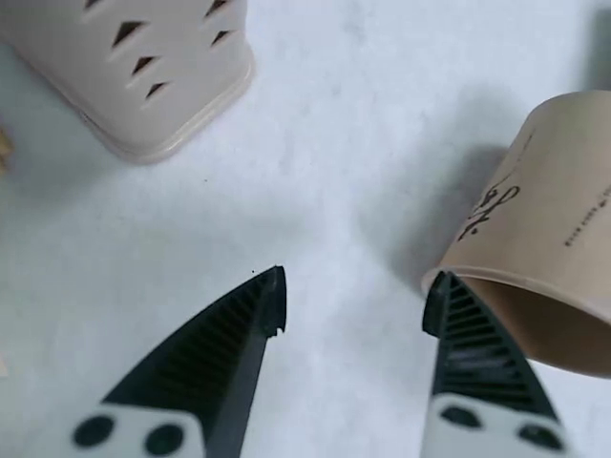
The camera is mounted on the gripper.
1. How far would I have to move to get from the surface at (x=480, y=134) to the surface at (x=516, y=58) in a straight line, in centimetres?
4.2 centimetres
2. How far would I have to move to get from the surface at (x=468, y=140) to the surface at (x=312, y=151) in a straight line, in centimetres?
7.0 centimetres
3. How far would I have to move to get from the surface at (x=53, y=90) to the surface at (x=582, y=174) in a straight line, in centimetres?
19.4 centimetres
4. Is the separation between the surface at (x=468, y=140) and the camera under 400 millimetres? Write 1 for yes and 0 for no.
1
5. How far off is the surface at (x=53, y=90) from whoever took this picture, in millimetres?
173 millimetres
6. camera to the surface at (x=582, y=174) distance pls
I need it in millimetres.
130 millimetres
